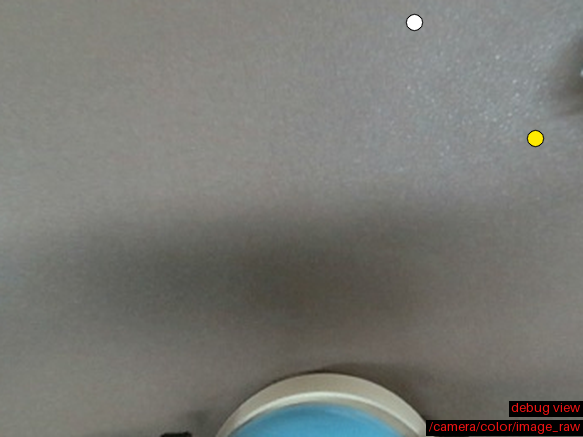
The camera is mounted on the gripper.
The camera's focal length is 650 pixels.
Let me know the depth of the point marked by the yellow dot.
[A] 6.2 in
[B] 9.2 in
[A] 6.2 in
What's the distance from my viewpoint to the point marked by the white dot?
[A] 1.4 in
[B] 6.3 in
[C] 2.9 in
[B] 6.3 in
